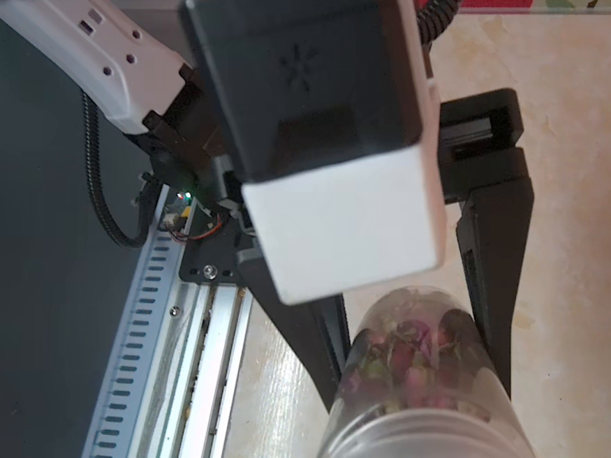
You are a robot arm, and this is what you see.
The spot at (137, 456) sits 464 millimetres from the camera.
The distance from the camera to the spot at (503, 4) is 625 millimetres.
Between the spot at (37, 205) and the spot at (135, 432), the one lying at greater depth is the spot at (37, 205).
